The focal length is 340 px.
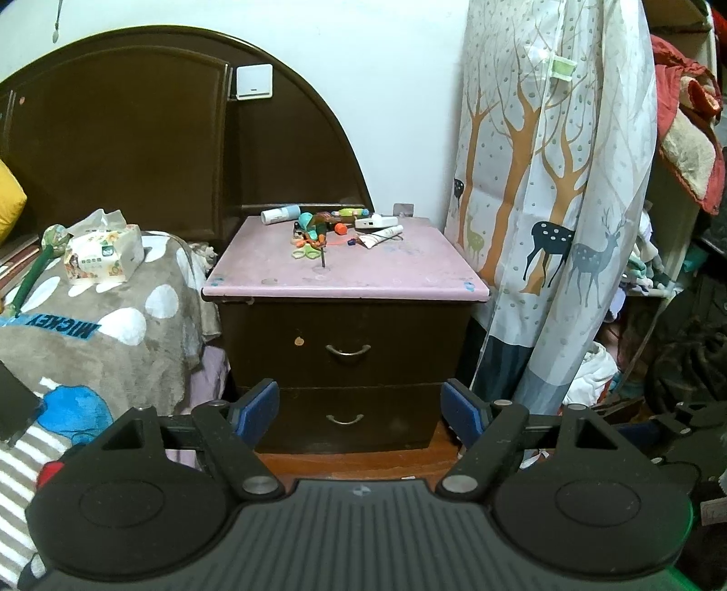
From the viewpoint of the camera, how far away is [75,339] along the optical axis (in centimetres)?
33.2

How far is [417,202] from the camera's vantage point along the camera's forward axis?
87.7cm

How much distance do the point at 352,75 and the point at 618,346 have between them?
1.09 meters

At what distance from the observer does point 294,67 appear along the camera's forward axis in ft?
2.10

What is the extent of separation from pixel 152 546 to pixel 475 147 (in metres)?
0.67

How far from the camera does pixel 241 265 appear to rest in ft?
1.89

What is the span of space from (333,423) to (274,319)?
302 millimetres

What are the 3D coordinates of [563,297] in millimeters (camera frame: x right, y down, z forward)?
(330, -11, 481)

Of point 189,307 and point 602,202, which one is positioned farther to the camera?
point 189,307

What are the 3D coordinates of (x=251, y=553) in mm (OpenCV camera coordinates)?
(-17, 39, 40)

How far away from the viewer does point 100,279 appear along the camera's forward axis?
438mm

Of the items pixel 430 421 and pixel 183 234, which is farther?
pixel 430 421

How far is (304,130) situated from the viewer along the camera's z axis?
0.72 m

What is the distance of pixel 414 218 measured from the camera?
876 millimetres

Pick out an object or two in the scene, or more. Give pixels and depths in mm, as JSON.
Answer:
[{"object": "tissue pack", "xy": [102, 256], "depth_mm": 423}, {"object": "grey spotted blanket", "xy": [105, 318], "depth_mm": 375}, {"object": "white tube", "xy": [380, 237], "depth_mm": 701}, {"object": "dark nightstand", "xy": [255, 336], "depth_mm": 566}, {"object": "thin dark stick", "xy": [322, 254], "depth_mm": 619}, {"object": "white wall box", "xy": [255, 82], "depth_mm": 628}]

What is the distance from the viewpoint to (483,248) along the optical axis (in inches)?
23.28

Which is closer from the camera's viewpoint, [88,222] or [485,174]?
[88,222]

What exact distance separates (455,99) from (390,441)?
87.0 centimetres
